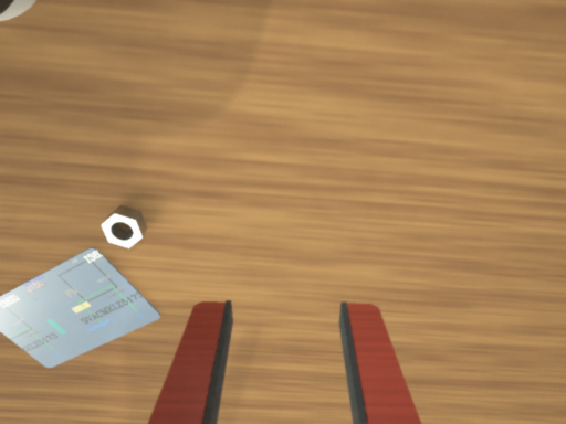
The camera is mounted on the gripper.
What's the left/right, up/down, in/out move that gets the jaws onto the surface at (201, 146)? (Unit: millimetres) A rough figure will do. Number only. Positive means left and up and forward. 37, 1, 96
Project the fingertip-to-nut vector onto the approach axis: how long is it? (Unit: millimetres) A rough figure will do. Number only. 92
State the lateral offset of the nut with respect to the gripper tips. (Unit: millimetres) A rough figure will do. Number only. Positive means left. 78
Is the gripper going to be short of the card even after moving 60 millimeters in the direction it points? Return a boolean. true
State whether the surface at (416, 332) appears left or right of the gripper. right
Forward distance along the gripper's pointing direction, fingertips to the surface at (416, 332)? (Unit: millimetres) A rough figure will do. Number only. 96
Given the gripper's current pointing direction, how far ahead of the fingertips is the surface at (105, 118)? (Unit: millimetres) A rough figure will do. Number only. 95
